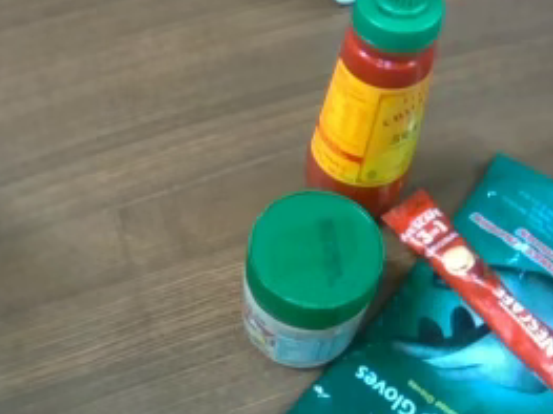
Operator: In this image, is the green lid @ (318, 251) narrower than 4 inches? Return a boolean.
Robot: True
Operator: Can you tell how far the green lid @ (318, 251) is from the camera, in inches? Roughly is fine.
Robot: By my estimate, the green lid @ (318, 251) is 13 inches from the camera.
